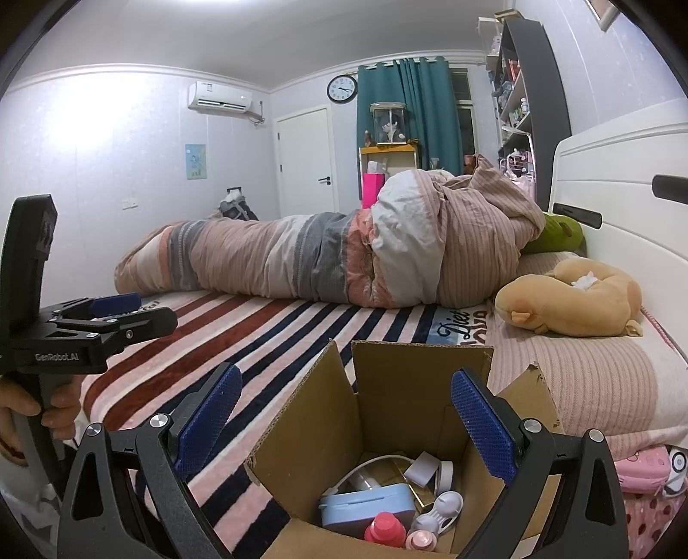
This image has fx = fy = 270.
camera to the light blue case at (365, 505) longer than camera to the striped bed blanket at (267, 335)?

no

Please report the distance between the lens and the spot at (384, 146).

Around 250.6 cm.

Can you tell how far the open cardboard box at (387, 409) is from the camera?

26.0 cm, roughly.

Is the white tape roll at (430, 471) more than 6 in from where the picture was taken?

yes

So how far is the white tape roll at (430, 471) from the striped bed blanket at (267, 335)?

I'd say 48.6 cm.

